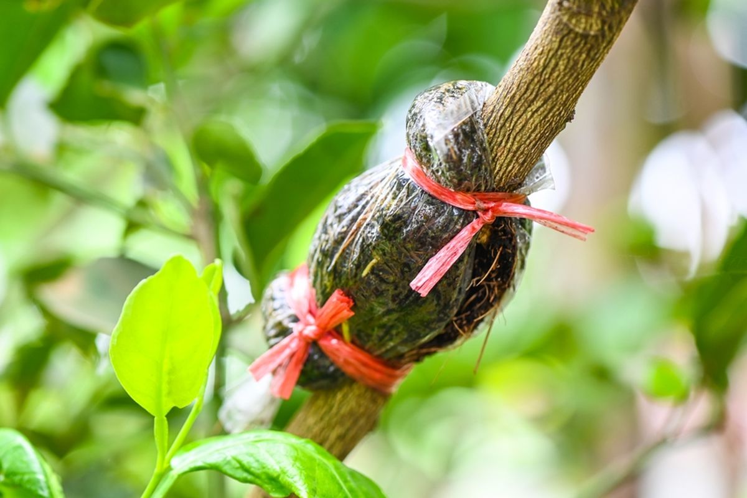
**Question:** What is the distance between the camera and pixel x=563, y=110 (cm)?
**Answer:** About 31.2 cm.

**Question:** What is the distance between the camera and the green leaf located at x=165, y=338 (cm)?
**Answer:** About 31.8 cm.

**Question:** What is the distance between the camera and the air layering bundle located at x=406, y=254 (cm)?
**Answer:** About 33.7 cm.

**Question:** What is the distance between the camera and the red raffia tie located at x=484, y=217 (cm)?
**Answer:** About 32.7 cm.

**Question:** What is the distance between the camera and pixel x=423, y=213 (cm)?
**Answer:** About 33.1 cm.

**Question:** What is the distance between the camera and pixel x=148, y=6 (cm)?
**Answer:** About 45.6 cm.

